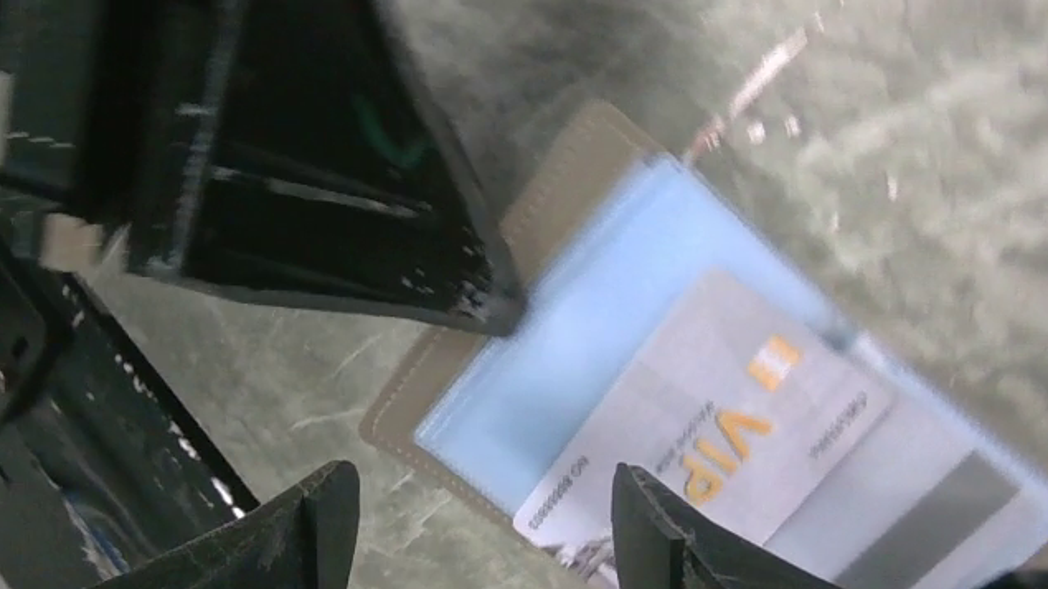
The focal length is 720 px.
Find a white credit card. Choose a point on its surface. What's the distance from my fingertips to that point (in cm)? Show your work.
Where the fingertips would meet: at (483, 482), depth ≈ 14.9 cm
White credit card: at (738, 408), depth ≈ 17.4 cm
Forward = object depth - fingertip depth = 17.4 - 14.9 = 2.5 cm
Right of the fingertips ≈ 6.1 cm
Down from the fingertips ≈ -1.5 cm
Distance = √(forward² + right² + down²) = √(2.5² + 6.1² + (-1.5)²) = 6.8 cm
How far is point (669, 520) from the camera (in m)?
0.108
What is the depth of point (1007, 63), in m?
0.163
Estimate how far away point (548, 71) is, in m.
0.203
